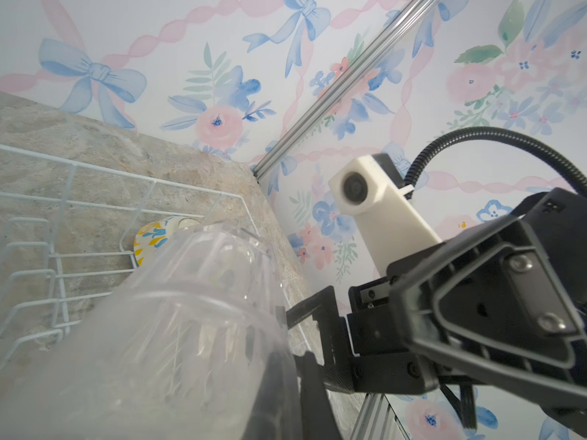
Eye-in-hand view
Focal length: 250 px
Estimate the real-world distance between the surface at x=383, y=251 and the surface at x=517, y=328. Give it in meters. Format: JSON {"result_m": 0.083}
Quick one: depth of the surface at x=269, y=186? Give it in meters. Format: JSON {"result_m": 0.876}
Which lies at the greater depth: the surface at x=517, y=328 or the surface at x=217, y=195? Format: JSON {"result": "surface at x=217, y=195"}
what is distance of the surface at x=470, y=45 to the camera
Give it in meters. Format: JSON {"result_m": 0.596}
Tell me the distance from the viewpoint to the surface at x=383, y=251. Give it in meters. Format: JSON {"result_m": 0.173}
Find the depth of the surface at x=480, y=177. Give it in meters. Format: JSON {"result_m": 0.577}
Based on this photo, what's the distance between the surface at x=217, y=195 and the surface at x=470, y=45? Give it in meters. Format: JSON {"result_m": 0.685}
